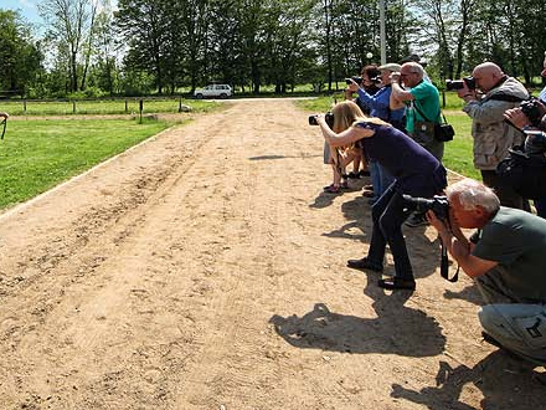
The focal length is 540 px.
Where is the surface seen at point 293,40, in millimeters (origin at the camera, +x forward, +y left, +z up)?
(68008, -2030, 20186)

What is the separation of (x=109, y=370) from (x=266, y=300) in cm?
175

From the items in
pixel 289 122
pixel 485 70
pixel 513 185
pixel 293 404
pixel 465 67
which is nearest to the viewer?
pixel 293 404

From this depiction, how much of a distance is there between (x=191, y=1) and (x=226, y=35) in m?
6.55

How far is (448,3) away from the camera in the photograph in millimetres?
63901

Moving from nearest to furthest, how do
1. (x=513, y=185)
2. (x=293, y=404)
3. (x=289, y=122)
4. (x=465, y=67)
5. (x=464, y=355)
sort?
1. (x=293, y=404)
2. (x=464, y=355)
3. (x=513, y=185)
4. (x=289, y=122)
5. (x=465, y=67)

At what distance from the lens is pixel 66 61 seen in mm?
70036

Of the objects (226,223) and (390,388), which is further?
(226,223)

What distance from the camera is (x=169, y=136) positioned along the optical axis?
18661mm

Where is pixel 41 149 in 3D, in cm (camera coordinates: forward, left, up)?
(1471, 675, 162)

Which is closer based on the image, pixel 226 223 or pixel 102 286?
pixel 102 286

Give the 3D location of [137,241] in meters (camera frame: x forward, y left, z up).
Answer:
(6.53, 1.70, -0.46)

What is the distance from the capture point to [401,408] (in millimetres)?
3503

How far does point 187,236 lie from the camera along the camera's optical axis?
677 centimetres

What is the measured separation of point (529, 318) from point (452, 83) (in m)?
3.57

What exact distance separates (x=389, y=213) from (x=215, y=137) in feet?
43.5

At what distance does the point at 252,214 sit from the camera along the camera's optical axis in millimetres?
7936

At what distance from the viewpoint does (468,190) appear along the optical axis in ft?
12.6

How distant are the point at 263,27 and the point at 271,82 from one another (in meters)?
6.70

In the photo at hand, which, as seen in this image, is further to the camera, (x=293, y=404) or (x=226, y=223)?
(x=226, y=223)

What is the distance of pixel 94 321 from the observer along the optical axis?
4351 mm

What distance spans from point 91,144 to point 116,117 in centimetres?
1338

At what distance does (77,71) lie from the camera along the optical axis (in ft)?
234
